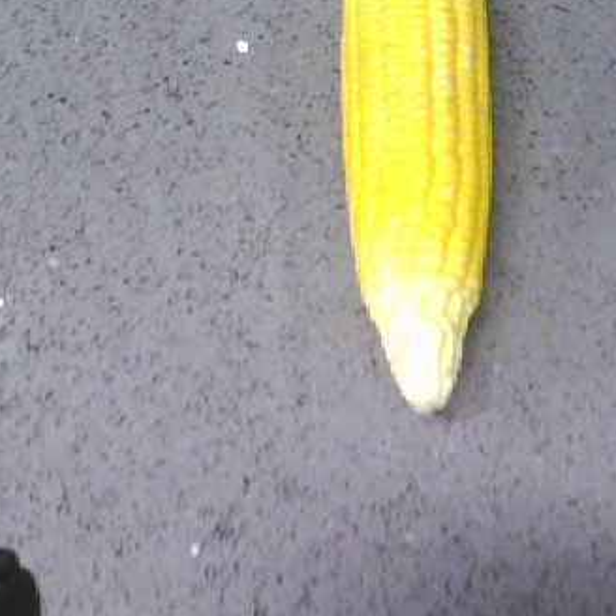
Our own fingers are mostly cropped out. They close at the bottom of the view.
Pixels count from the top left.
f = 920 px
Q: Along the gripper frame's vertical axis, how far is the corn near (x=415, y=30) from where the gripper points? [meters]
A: up by 0.064
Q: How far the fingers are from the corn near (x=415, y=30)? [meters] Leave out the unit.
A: 0.225
